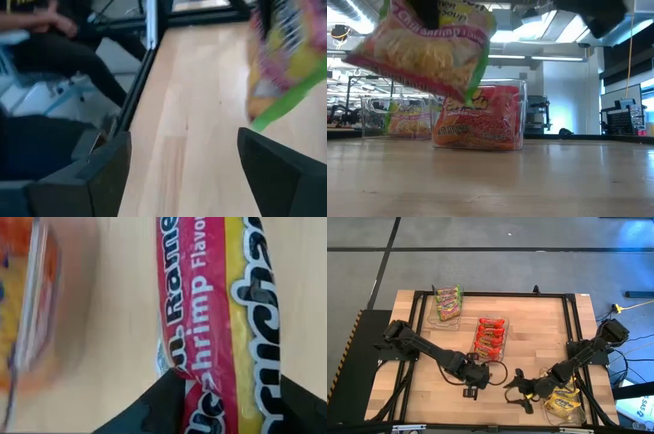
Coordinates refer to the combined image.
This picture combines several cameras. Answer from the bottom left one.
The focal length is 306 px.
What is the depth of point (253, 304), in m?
0.071
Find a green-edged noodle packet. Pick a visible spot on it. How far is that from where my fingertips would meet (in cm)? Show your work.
Where the fingertips would meet: pixel (217, 372), depth ≈ 11.0 cm
Green-edged noodle packet: pixel (215, 287), depth ≈ 7.3 cm
Forward = object depth − fingertip depth = 7.3 − 11.0 = -3.7 cm
Right of the fingertips ≈ -0.4 cm
Down from the fingertips ≈ -2.6 cm
Total distance = √(forward² + right² + down²) = √((-3.7)² + (-0.4)² + (-2.6)²) = 4.5 cm
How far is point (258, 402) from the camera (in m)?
0.069
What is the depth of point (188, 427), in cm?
7.1
